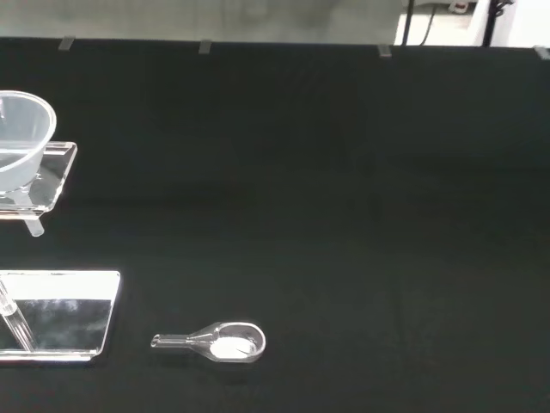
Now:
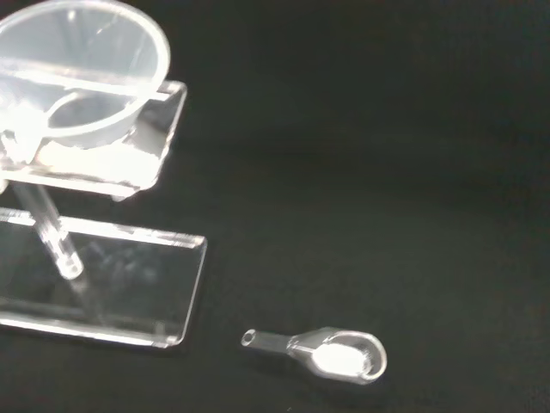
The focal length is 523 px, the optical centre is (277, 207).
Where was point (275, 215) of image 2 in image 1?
[177, 247]
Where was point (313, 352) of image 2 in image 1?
[208, 343]
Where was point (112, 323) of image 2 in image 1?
[42, 345]
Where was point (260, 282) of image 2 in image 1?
[166, 299]
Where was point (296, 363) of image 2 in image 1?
[197, 354]
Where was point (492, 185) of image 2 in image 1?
[350, 205]
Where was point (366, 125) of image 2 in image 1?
[250, 171]
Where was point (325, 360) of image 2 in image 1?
[219, 349]
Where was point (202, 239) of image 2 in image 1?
[116, 273]
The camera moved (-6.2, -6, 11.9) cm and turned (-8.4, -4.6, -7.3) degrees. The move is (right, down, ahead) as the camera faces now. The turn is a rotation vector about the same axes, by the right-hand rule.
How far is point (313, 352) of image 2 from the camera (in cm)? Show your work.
Same point in image 1: (208, 343)
Lens distortion: small
With the camera's turn undone = (208, 343) rotated by (8.4, 4.6, 7.3) degrees = (240, 256)
Parallax in y = 256 - 352 = -96 px
Pixels from centre = 256 - 207 = 49 px
Depth = (focal length · move down - pixels from centre · move ahead) / parallax = (523 · (-6) - 49 · 11.9) / (-96) = (-3138 - 583.1) / (-96) = -3721.1 / (-96) = 38.8 cm
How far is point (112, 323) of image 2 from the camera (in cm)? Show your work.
Same point in image 1: (42, 345)
Lens distortion: small
With the camera's turn undone = (42, 345) rotated by (8.4, 4.6, 7.3) degrees = (86, 236)
Parallax in y = 236 - 323 = -87 px
Pixels from centre = 236 - 207 = 29 px
Depth = (focal length · move down - pixels from centre · move ahead) / parallax = (523 · (-6) - 29 · 11.9) / (-87) = (-3138 - 345.1) / (-87) = -3483.1 / (-87) = 40.0 cm
